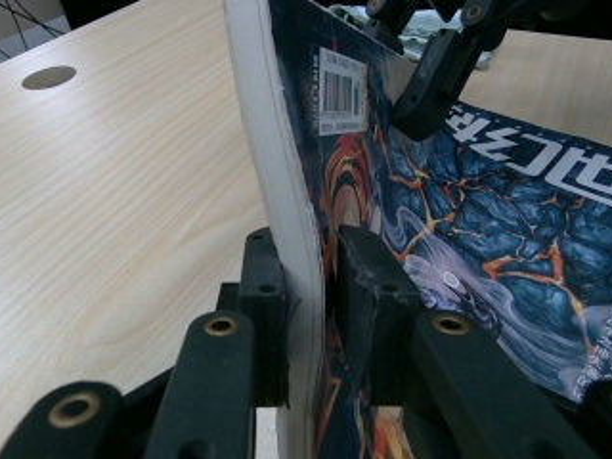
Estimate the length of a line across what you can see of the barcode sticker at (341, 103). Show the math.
True size ≈ 2.3 cm
Opposite edges: (341, 54), (341, 132)
Size in the image = 132 - 54 = 78 px
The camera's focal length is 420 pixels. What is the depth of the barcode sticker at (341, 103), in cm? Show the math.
Distance from the camera = focal length · true size / size in the image = 420 · 2.3 / 78 = 12.4 cm
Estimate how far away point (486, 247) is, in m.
0.202
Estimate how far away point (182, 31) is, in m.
0.456
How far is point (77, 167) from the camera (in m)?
0.281
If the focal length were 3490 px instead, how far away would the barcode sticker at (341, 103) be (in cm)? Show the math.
Distance from the camera = focal length · true size / size in the image = 3490 · 2.3 / 78 = 102.9 cm
